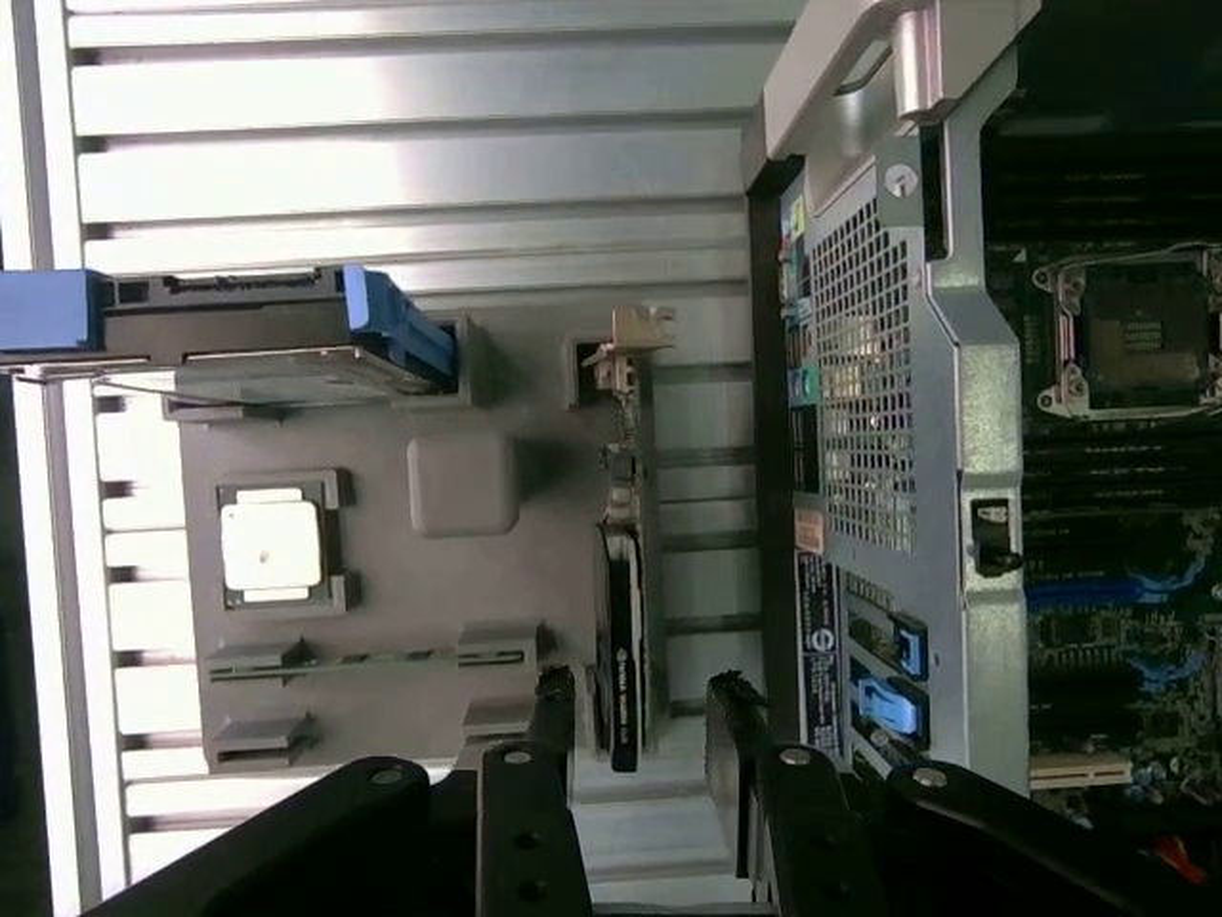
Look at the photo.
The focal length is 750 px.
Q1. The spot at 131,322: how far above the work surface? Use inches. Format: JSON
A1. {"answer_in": 6.1}

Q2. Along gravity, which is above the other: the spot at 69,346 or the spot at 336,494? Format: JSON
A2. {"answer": "spot at 69,346"}

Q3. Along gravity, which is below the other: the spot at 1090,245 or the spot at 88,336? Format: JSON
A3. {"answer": "spot at 1090,245"}

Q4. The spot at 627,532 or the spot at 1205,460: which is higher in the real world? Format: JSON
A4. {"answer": "spot at 627,532"}

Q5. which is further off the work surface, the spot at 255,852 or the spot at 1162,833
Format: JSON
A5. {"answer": "spot at 255,852"}

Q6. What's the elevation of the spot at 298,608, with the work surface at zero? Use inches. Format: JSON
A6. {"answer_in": 0.6}

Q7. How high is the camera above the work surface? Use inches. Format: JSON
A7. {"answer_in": 13.7}

